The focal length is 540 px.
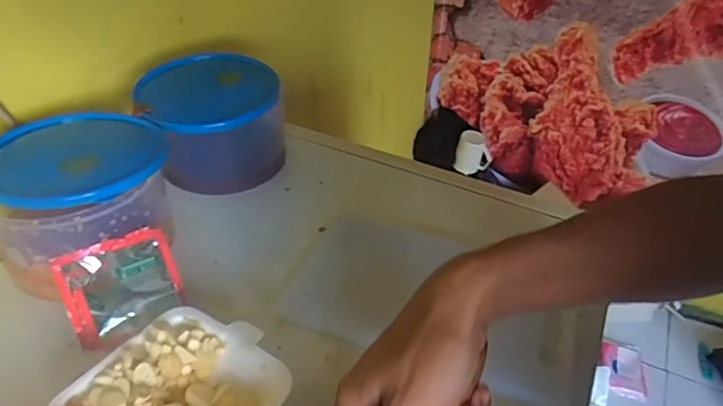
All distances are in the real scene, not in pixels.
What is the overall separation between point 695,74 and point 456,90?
617 millimetres

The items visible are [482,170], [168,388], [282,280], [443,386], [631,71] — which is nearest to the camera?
[443,386]

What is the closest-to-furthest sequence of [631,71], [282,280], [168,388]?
[168,388]
[282,280]
[631,71]

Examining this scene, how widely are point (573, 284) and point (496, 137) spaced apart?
4.547 ft

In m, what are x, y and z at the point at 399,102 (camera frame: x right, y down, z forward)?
(0.103, -0.274, 1.465)

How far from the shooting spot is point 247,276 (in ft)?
1.63

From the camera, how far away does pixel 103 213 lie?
0.42 meters

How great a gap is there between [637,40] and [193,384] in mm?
1345

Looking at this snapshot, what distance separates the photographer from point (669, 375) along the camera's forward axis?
4.852 ft

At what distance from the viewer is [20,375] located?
40.4 centimetres

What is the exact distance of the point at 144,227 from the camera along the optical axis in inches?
17.79

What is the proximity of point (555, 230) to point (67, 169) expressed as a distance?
38.0cm

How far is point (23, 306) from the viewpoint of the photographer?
0.45 metres

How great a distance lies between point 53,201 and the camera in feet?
1.36

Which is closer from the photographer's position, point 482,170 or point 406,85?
point 406,85

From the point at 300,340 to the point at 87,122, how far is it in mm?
285

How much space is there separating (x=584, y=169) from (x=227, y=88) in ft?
4.25

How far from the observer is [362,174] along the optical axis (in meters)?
0.63

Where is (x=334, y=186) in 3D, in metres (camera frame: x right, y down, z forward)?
(-0.031, -0.019, 0.614)

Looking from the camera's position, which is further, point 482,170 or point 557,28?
point 482,170

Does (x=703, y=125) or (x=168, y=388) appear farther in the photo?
(x=703, y=125)

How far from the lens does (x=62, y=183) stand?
43.0 centimetres

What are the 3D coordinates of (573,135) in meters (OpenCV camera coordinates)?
(0.603, -0.191, 1.531)
